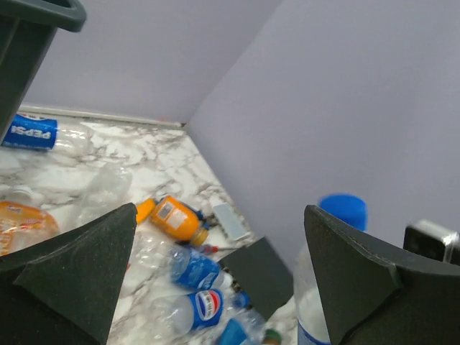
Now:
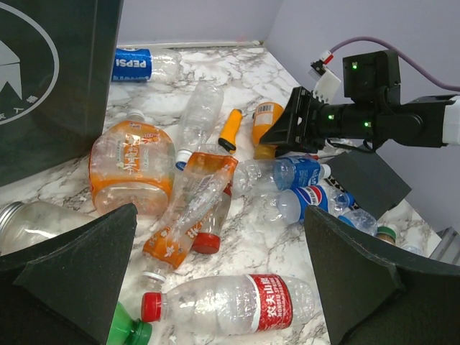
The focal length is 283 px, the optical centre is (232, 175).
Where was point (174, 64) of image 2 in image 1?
[83, 139]
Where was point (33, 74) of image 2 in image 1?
out of view
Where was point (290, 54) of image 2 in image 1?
[207, 141]
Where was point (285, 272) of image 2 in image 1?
out of view
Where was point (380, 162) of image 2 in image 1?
[276, 257]
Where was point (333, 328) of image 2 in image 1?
on the gripper
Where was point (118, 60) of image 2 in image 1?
[14, 127]
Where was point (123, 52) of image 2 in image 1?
[25, 119]
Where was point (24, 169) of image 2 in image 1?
out of view
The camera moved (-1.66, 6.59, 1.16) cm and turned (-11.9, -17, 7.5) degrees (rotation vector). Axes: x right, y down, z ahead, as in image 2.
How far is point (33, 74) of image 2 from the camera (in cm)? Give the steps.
Same point in image 1: out of view, so can't triangulate
Depth by eye ~ 25.9 cm
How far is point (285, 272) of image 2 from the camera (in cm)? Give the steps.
Same point in image 1: out of view, so can't triangulate
Depth by eye ~ 45.0 cm
